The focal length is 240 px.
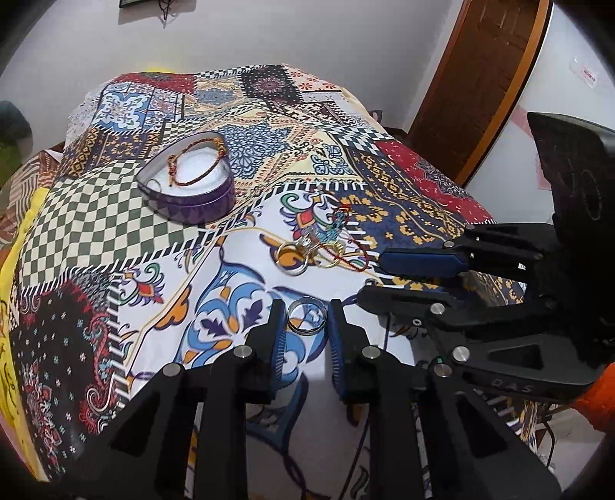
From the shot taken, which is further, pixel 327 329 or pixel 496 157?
pixel 496 157

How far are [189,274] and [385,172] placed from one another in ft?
0.815

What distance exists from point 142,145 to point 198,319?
13.68 inches

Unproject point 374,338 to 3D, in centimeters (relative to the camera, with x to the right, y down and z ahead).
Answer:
(3.5, 4.8, 11.6)

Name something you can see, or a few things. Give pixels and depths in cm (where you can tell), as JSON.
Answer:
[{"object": "braided bracelet", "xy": [196, 162]}, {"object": "patterned cloth", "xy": [154, 231], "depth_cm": 18.3}, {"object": "purple heart-shaped tin", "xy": [188, 185], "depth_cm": 18.5}, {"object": "silver ring", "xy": [306, 317]}]

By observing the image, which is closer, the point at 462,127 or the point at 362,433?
the point at 362,433

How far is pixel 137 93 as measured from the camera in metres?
0.331

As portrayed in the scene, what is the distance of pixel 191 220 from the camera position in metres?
0.190

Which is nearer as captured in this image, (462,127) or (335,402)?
(335,402)

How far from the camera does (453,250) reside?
123 millimetres

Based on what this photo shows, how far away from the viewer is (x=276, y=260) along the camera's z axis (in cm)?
14.8

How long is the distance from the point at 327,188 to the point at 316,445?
0.624 ft

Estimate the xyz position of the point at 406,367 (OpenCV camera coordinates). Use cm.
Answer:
(3.5, 4.2, 7.0)

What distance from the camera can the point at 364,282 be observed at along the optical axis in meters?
0.145

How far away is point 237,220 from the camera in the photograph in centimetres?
18.6

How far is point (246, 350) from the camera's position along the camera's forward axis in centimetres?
7.9

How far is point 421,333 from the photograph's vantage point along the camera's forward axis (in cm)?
11.7

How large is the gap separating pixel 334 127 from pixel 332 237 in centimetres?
25.2
